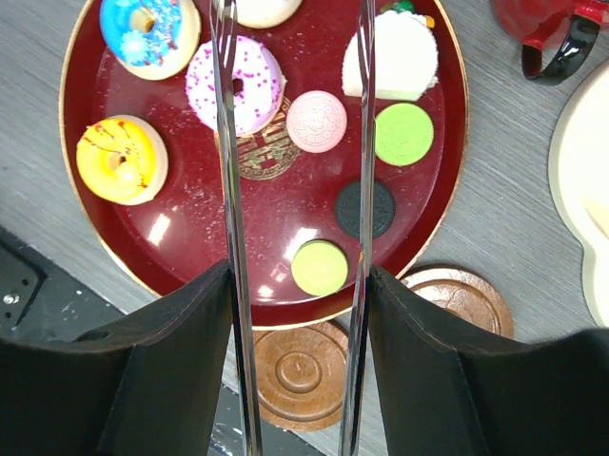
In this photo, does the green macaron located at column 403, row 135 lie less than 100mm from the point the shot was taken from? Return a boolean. False
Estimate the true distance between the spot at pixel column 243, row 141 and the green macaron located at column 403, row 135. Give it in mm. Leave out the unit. 122
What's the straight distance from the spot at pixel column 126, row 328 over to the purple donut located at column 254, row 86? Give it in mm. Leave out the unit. 206
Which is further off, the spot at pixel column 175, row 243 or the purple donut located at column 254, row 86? spot at pixel column 175, row 243
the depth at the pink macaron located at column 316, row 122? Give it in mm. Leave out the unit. 275
